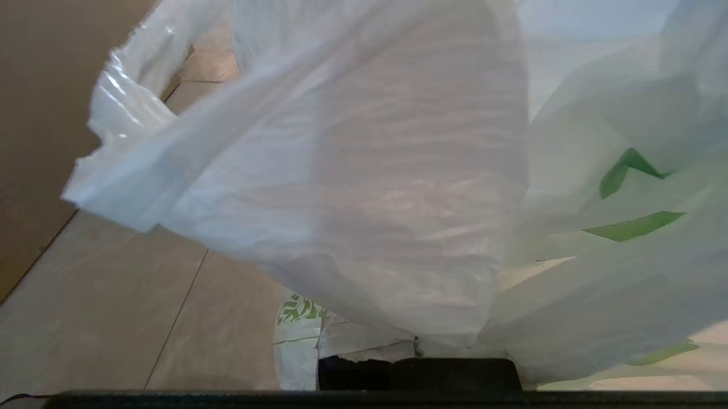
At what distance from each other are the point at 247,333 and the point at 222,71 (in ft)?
3.617

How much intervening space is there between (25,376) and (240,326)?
0.401 metres

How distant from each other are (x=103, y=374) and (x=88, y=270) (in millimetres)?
273

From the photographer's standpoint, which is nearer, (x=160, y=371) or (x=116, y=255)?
(x=160, y=371)

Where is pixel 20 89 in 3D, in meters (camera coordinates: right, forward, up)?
(-0.772, 0.812, 0.255)

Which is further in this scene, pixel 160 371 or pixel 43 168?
pixel 43 168

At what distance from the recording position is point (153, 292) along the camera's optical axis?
81.1 centimetres

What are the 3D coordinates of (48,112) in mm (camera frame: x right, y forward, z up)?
(-768, 878, 222)

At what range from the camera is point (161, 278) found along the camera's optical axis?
835 millimetres

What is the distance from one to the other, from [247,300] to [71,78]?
0.744 metres

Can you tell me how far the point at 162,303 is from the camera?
791 mm

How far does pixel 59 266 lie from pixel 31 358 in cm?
22.2

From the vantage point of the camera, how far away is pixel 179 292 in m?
0.808

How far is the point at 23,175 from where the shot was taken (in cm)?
82.3

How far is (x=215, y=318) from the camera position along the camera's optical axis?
76.7cm

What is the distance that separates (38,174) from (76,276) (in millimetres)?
261

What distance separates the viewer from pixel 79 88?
957 mm

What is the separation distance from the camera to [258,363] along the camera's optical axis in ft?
2.312

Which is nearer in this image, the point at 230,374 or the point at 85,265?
the point at 230,374

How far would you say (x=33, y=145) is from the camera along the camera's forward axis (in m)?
0.843

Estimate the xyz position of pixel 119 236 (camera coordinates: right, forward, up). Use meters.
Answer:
(-0.621, 0.913, -0.079)
